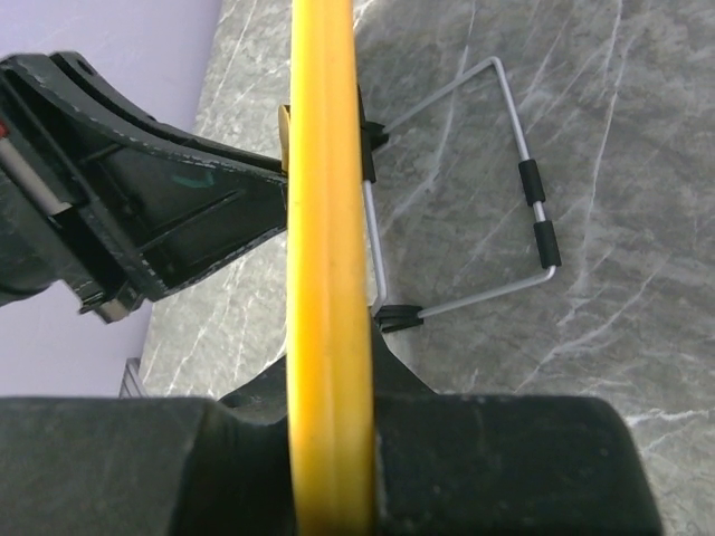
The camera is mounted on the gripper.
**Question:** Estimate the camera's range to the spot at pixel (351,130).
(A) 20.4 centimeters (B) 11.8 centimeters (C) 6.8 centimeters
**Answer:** (C) 6.8 centimeters

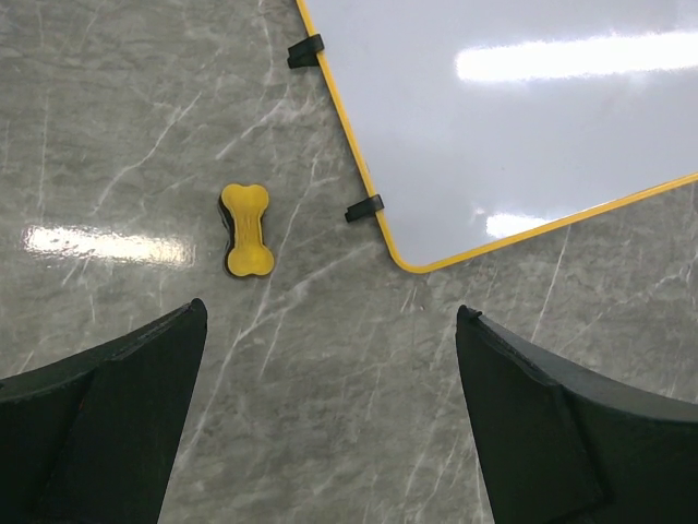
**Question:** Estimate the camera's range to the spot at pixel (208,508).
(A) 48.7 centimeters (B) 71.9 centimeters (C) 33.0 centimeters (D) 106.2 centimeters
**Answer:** (C) 33.0 centimeters

